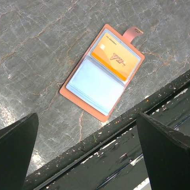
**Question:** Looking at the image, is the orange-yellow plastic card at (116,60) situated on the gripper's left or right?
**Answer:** right

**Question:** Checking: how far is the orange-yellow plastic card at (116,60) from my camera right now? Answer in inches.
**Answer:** 12.8

